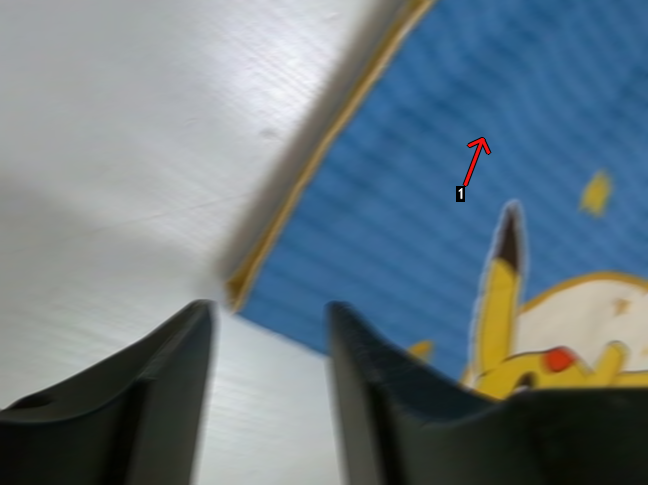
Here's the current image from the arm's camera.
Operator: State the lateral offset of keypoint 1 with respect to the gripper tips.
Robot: Should be 9.4 cm to the right.
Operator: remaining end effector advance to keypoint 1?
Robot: 9.5 cm.
